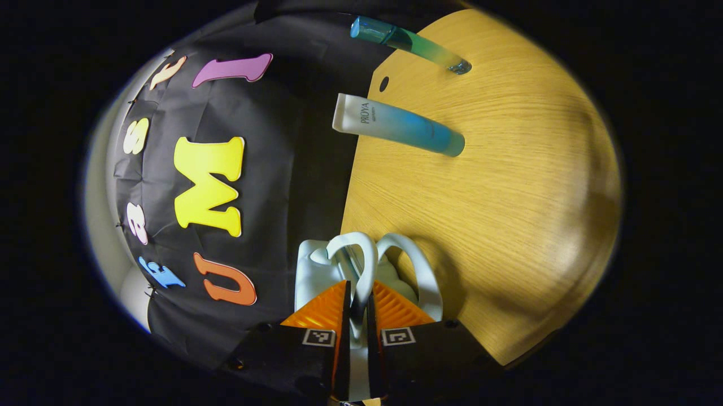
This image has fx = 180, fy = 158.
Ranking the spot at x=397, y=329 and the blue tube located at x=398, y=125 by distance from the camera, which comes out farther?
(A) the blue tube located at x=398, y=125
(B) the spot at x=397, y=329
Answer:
(A)
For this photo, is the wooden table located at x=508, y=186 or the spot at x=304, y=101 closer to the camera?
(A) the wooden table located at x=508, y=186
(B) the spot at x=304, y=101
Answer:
(A)
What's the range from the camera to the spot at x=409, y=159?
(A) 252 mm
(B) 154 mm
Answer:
(A)
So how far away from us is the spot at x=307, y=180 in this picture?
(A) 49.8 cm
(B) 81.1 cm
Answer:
(A)
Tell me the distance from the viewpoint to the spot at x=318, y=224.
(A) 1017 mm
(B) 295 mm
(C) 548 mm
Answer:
(C)
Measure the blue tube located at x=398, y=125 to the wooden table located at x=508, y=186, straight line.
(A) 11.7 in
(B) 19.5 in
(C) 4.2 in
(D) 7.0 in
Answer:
(C)
